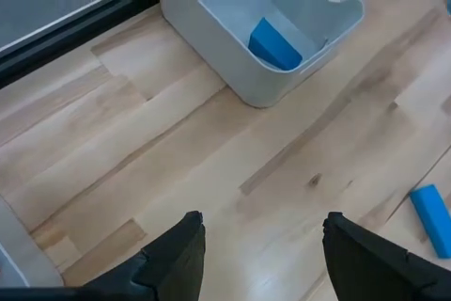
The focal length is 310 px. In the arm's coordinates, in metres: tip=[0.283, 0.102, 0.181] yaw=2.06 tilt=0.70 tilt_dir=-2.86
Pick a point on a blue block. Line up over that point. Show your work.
Blue block: pixel (274, 46)
Spot straight below the gripper: (214, 257)
Error right in the picture ≈ 0.059 m
Error up in the picture ≈ 0.227 m
Picture right, in the arm's axes = (cos(yaw), sin(yaw)) = (cos(2.06), sin(2.06)) = (-0.470, 0.883)
Picture up, in the arm's axes = (-sin(yaw), cos(yaw)) = (-0.883, -0.470)
Move = error right * picture right + error up * picture up = 0.059 * (-0.470, 0.883) + 0.227 * (-0.883, -0.470) = (-0.228, -0.055) m
Target = tip + move = (0.283, 0.102) + (-0.228, -0.055) = (0.055, 0.047) m
Distance to move = sqrt((-0.228)^2 + (-0.055)^2) = 0.235 m
Lined up before moving (within 0.02 m)? 0.235 >= 0.02, so no
